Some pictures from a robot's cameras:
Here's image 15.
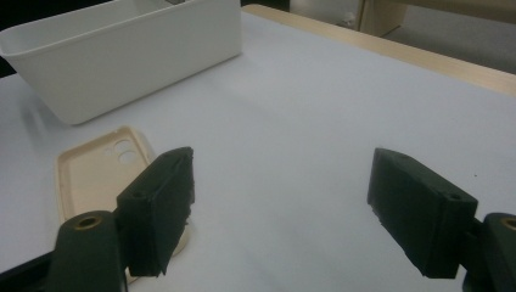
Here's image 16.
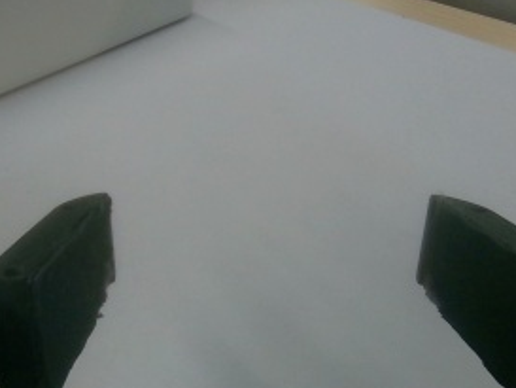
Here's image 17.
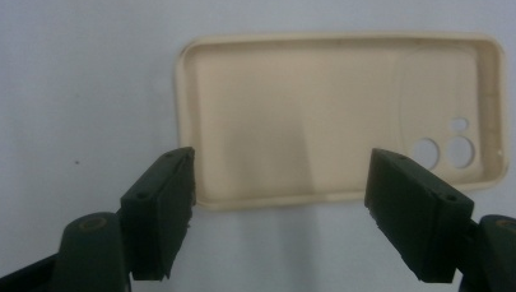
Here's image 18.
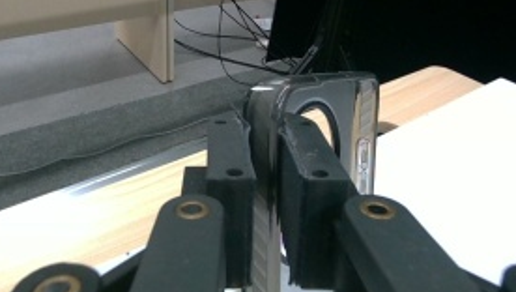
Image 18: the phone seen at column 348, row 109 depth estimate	133mm.
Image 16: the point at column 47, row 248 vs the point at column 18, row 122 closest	The point at column 47, row 248.
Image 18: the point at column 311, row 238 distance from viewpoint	82mm.
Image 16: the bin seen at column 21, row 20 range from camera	297mm.
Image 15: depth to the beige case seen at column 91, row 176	252mm.
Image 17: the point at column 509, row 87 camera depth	160mm.
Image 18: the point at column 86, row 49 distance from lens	1959mm.
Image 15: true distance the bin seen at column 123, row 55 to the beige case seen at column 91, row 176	139mm.
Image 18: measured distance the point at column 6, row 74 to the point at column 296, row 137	2008mm.
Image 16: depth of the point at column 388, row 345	182mm.
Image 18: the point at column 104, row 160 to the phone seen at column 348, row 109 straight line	1358mm.
